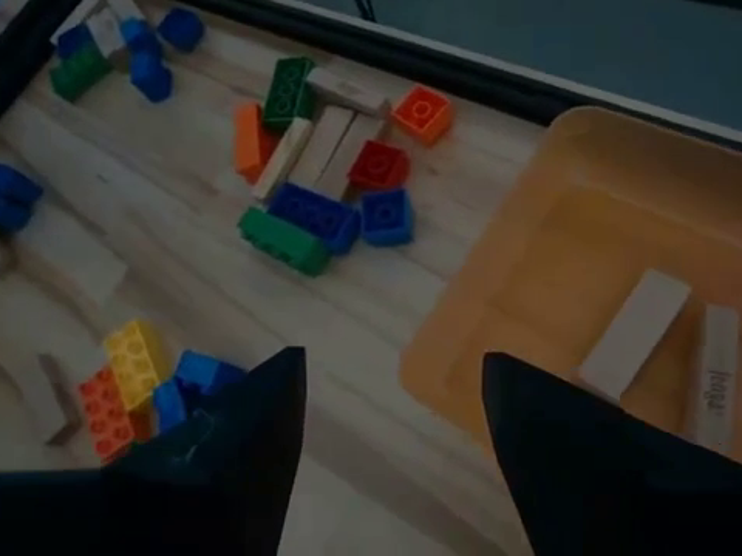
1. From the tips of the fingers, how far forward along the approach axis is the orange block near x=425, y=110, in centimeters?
Around 29.3 cm forward.
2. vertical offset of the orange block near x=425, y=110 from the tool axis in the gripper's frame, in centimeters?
The gripper should go 4.4 cm up.
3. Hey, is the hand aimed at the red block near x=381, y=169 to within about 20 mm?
Yes
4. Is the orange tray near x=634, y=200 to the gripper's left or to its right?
The answer is right.
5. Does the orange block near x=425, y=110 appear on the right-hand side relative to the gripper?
Yes
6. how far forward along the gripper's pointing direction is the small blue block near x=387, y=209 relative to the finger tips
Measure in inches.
Roughly 9.5 in ahead of the tips.
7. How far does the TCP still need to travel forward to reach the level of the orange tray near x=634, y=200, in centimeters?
I'd say 21.5 cm.
